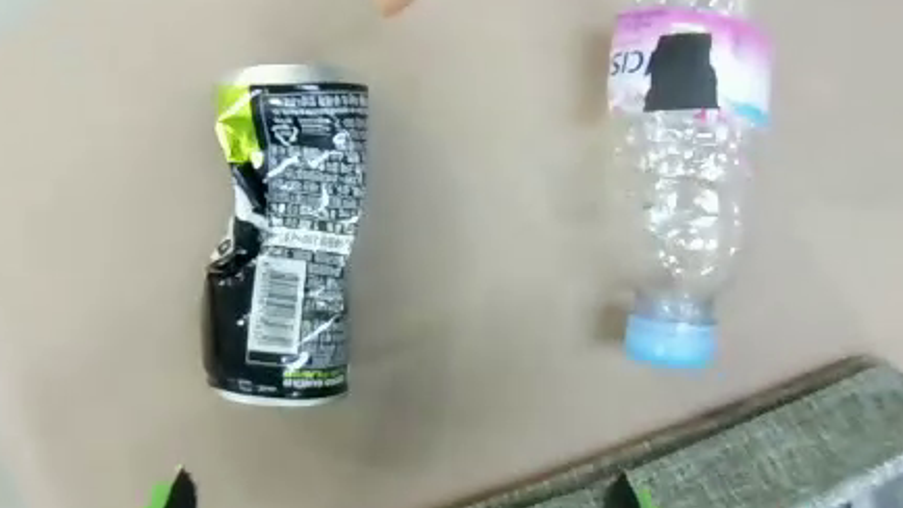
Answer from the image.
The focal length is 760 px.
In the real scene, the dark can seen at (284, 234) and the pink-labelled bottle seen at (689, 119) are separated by 13.3cm, point to point.
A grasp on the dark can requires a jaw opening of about 4.0cm.
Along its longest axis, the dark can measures 10.8cm.
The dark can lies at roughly 23.8cm from the camera.
